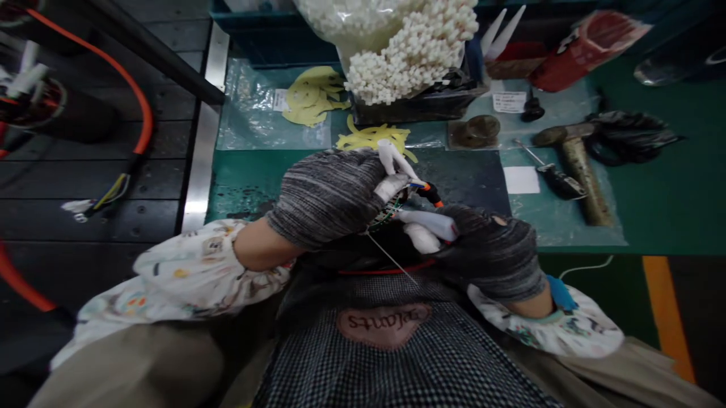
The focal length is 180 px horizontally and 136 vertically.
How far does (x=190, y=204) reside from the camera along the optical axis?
32.2 cm

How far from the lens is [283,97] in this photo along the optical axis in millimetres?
328

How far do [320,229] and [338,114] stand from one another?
0.993 ft

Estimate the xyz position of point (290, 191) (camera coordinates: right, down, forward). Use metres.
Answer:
(-0.057, -0.014, 0.145)

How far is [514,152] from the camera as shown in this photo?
0.996 feet

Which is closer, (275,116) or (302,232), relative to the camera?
(302,232)

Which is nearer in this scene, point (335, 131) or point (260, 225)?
point (260, 225)

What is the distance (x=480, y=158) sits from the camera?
0.986ft

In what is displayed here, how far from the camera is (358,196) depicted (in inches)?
5.28

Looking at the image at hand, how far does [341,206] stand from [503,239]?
12.5 centimetres

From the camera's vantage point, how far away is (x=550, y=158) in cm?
30.3

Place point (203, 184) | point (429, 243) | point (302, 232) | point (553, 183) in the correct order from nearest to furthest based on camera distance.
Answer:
point (302, 232), point (429, 243), point (553, 183), point (203, 184)

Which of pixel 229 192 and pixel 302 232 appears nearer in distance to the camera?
pixel 302 232

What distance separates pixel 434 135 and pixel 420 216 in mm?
230

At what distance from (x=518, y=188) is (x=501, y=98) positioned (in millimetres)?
212

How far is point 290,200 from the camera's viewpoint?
0.469ft

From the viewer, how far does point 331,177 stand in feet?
0.44

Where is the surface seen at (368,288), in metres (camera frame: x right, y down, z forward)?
(0.015, 0.200, 0.321)

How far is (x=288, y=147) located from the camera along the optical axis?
1.033 ft

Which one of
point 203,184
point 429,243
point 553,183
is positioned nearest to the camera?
point 429,243

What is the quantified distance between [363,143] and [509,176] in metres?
0.25

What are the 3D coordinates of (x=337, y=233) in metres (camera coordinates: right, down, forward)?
(-0.019, 0.032, 0.149)

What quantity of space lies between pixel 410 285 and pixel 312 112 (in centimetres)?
45.1
